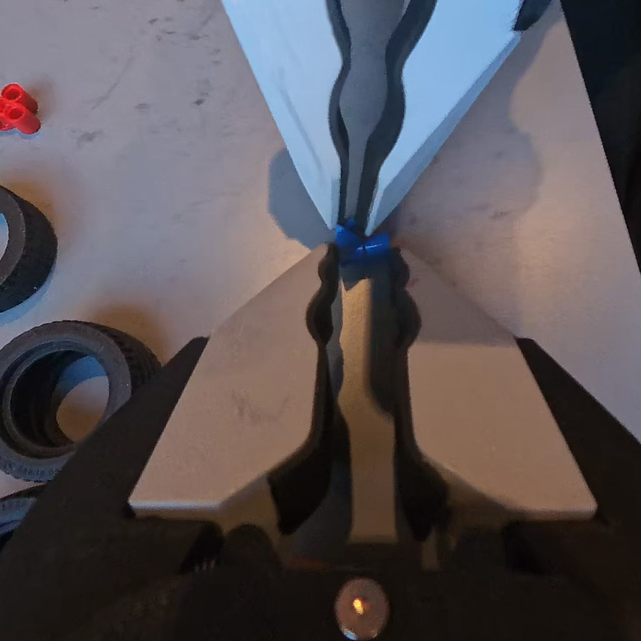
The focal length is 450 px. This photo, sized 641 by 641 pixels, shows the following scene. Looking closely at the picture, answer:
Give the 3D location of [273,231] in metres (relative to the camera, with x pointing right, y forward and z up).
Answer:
(-0.015, 0.158, 0.031)

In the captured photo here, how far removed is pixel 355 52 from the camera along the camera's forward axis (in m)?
0.168

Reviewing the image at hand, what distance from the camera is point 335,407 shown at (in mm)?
146

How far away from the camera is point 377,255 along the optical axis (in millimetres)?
142

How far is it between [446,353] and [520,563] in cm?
3.8

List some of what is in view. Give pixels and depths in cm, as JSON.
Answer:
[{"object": "red connector", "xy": [11, 108], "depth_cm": 16.5}]

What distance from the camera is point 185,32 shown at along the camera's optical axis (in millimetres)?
174

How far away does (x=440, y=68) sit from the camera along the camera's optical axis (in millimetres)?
93

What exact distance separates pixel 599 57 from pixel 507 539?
0.305m

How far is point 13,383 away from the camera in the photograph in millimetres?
135

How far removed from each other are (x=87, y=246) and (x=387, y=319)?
105 millimetres

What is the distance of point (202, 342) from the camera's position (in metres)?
0.097

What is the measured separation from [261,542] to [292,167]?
0.130m

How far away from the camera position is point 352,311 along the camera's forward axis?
0.494 ft

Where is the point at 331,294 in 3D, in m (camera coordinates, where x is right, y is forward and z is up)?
(0.004, 0.123, 0.008)
